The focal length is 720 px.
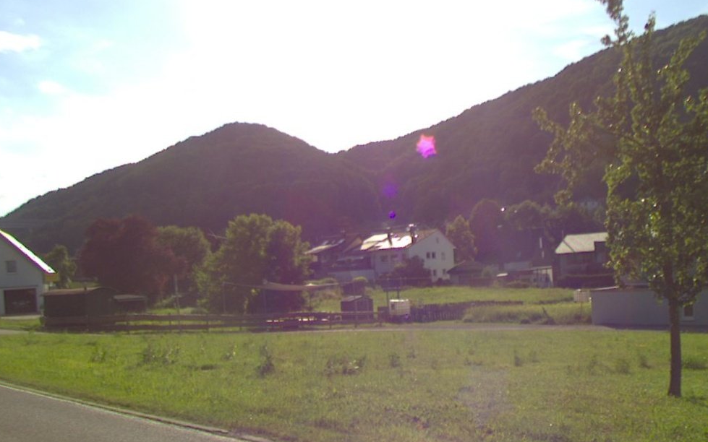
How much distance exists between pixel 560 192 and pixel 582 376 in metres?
5.67

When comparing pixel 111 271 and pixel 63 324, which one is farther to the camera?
pixel 111 271

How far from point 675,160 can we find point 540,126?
6.81 feet

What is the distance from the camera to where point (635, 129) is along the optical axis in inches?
467

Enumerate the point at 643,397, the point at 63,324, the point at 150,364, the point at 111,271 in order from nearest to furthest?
the point at 643,397, the point at 150,364, the point at 63,324, the point at 111,271

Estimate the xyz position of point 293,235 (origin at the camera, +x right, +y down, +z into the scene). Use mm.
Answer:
(-5358, 1343, 66431)

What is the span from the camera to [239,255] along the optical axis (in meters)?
62.1

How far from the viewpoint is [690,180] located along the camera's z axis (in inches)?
410

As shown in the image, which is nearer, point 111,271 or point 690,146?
point 690,146

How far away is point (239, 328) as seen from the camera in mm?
38541

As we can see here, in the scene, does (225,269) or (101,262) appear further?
(101,262)

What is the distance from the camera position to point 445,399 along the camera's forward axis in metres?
10.7

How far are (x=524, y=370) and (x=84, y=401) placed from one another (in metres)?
10.5

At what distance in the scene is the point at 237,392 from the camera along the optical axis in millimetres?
11282

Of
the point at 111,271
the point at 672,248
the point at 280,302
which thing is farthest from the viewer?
the point at 111,271

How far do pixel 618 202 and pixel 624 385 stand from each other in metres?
3.85

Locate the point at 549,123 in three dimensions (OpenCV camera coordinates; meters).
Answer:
(3.12, -1.50, 11.40)

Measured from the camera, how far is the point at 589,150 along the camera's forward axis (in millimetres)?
11417

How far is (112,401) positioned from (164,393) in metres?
0.77

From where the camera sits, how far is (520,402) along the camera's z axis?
10.4 m

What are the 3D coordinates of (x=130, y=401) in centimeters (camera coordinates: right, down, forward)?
(-293, 232, 955)

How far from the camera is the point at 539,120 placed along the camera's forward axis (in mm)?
11252

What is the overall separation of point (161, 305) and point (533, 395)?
232ft
